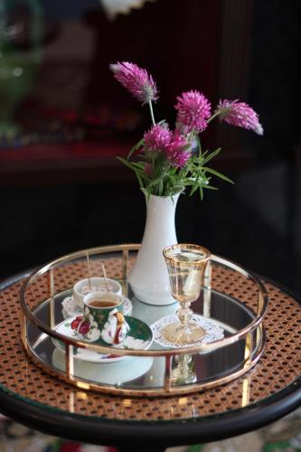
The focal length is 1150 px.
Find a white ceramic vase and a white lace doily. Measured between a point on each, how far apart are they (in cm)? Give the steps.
White ceramic vase: pixel (152, 253), depth: about 147.0 cm
White lace doily: pixel (196, 319), depth: about 145.6 cm
Gap in the image plane: about 10.1 cm
Depth gap = 147.0 - 145.6 = 1.4 cm
Total distance = sqrt(gap in the image plane^2 + depth gap^2) = sqrt(10.1^2 + 1.4^2) = 10.2 cm
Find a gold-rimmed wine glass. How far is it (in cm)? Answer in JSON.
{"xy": [185, 288], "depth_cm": 137.3}
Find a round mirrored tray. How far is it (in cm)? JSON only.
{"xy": [153, 359], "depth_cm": 135.6}
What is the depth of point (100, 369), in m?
1.336
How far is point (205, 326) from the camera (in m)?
1.436
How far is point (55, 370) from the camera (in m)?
1.322
